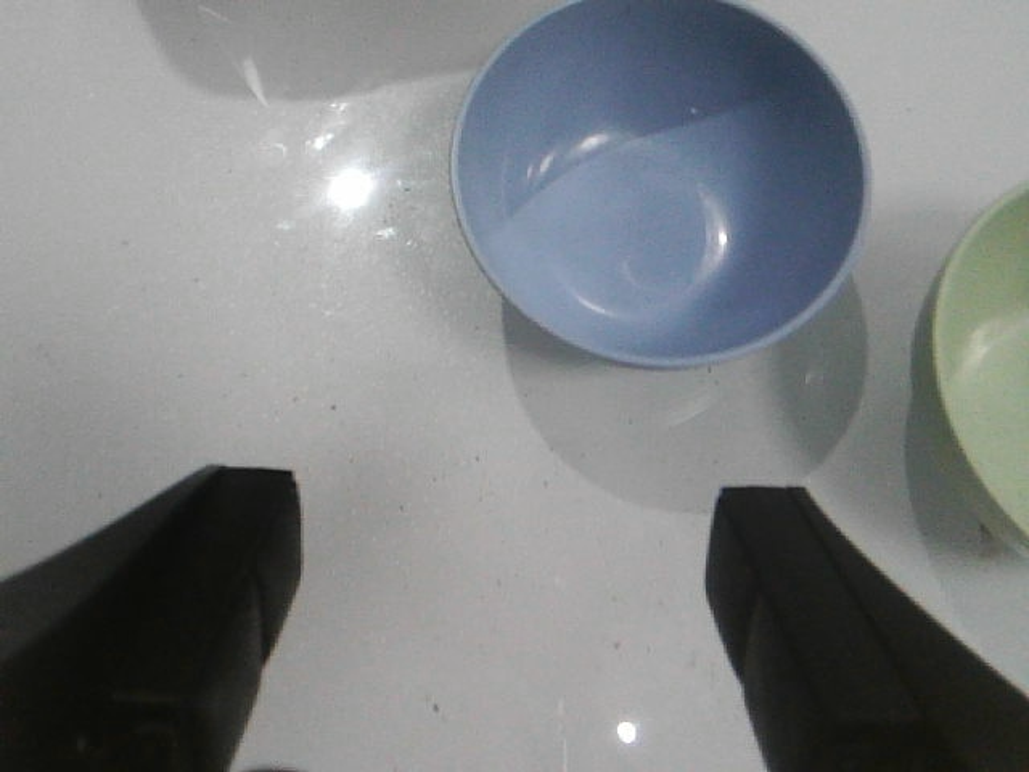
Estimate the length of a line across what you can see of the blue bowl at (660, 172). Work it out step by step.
True span ≈ 13.1 cm
Edges: (454, 184), (865, 184)
Apparent span = 865 − 454 = 411 px
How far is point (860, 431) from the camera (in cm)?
28.3
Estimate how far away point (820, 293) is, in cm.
24.2
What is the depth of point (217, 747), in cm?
7.8
